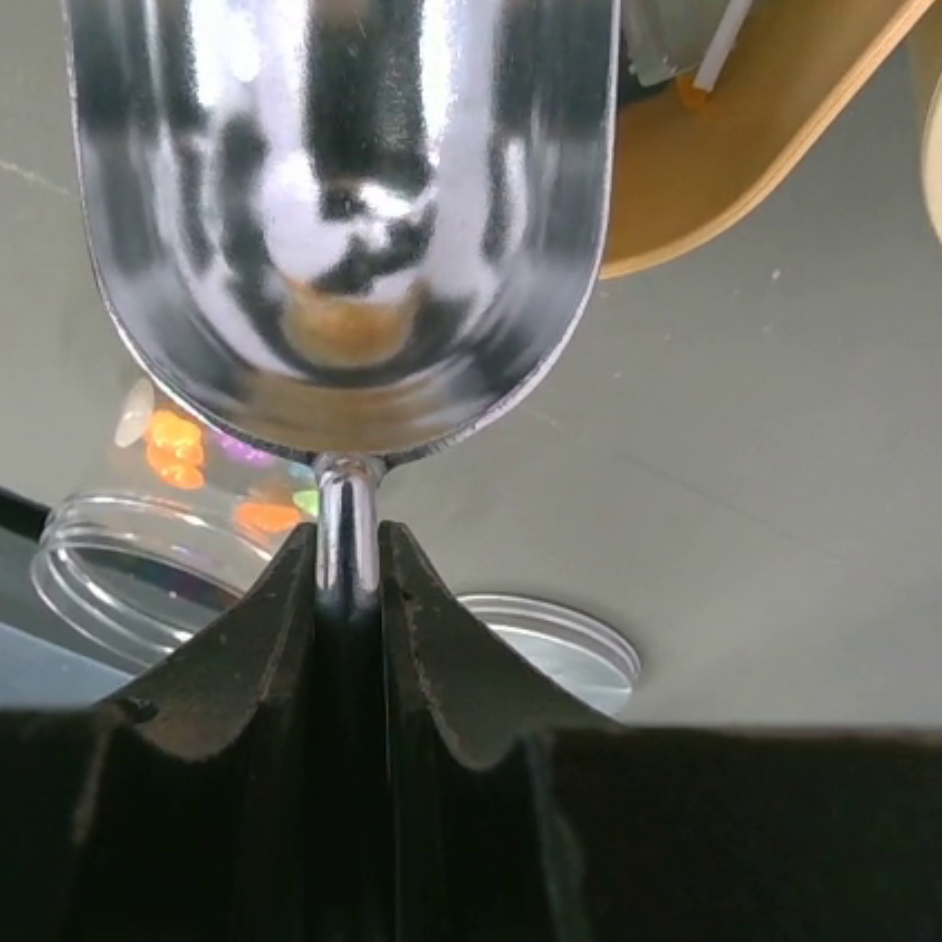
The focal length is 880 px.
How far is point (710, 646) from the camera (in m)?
0.306
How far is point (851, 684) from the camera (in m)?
0.301
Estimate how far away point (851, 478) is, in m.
0.219
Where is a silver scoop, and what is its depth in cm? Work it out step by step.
Location: (344, 72)
Endpoints: (90, 241), (601, 241)
Size in the image = 601 − 90 = 511 px
True size ≈ 6.5 cm
Distance = focal length × true size / size in the image = 880 × 6.5 / 511 = 11.2 cm
